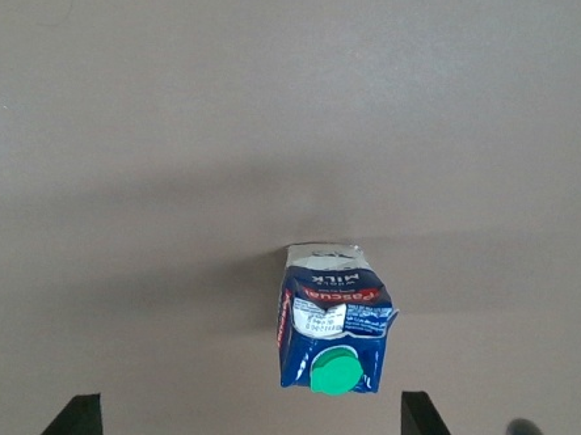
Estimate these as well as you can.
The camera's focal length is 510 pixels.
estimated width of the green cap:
1.3 inches.
